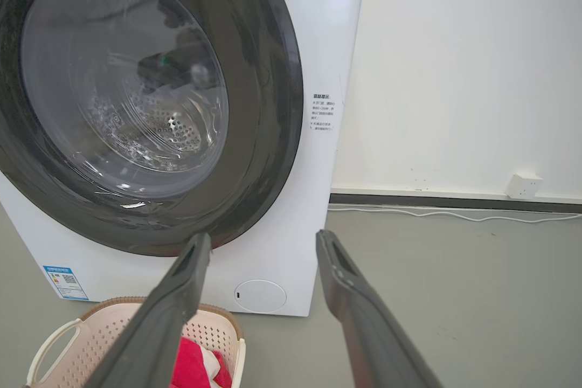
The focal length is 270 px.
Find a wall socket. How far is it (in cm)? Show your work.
Location: (523, 185)
Edges: (517, 199), (531, 170)
Span in pixels = √((531 - 517)² + (199 - 170)²) = 32 px
Physical span ≈ 14.2 cm
Distance = focal length × physical span / span in pixels = 270 × 14.2 / 32 = 119.8 cm
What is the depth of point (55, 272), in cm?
63.9
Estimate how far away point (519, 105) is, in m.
0.993
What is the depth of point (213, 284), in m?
0.615
